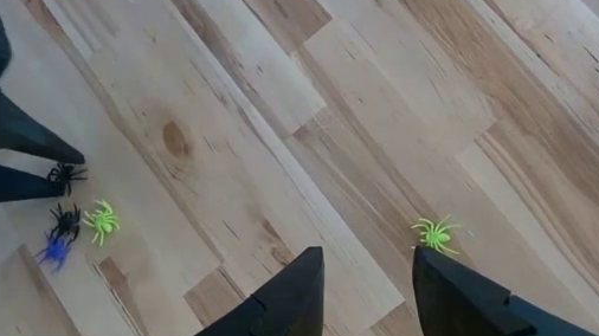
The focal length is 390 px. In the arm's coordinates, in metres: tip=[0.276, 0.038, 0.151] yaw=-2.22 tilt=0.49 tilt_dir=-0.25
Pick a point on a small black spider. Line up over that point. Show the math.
Small black spider: pixel (63, 174)
Where the gripper would land: (399, 245)
Gap right in the picture: about -0.273 m
Gap up in the picture: about 0.055 m
Picture right, in the arm's axes = (cos(yaw), sin(yaw)) = (cos(-2.22), sin(-2.22)) = (-0.605, -0.797)
Picture up, in the arm's axes = (-sin(yaw), cos(yaw)) = (0.797, -0.605)
Move = gap right * picture right + gap up * picture up = -0.273 * (-0.605, -0.797) + 0.055 * (0.797, -0.605) = (0.209, 0.184) m
Goal = tip + move = (0.276, 0.038) + (0.209, 0.184) = (0.485, 0.222) m
Distance to move = sqrt(0.209^2 + 0.184^2) = 0.278 m
Lined up before moving (within 0.02 m)? 0.278 >= 0.02, so no
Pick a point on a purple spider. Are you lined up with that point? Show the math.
Purple spider: pixel (55, 253)
Where the gripper would land: (399, 245)
Gap right in the picture: about -0.277 m
Gap up in the picture: about -0.009 m
Picture right, in the arm's axes = (cos(yaw), sin(yaw)) = (cos(-2.22), sin(-2.22)) = (-0.605, -0.797)
Picture up, in the arm's axes = (-sin(yaw), cos(yaw)) = (0.797, -0.605)
Move = gap right * picture right + gap up * picture up = -0.277 * (-0.605, -0.797) + (-0.009) * (0.797, -0.605) = (0.160, 0.226) m
Goal = tip + move = (0.276, 0.038) + (0.160, 0.226) = (0.436, 0.264) m
Distance to move = sqrt(0.160^2 + 0.226^2) = 0.277 m
Lined up (within 0.02 m)? 0.277 >= 0.02, so no
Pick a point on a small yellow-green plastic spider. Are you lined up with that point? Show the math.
Small yellow-green plastic spider: pixel (105, 225)
Where the gripper would land: (399, 245)
Gap right in the picture: about -0.230 m
Gap up in the picture: about 0.014 m
Picture right, in the arm's axes = (cos(yaw), sin(yaw)) = (cos(-2.22), sin(-2.22)) = (-0.605, -0.797)
Picture up, in the arm's axes = (-sin(yaw), cos(yaw)) = (0.797, -0.605)
Move = gap right * picture right + gap up * picture up = -0.230 * (-0.605, -0.797) + 0.014 * (0.797, -0.605) = (0.150, 0.175) m
Goal = tip + move = (0.276, 0.038) + (0.150, 0.175) = (0.426, 0.213) m
Distance to move = sqrt(0.150^2 + 0.175^2) = 0.230 m
Lined up (within 0.02 m)? 0.230 >= 0.02, so no
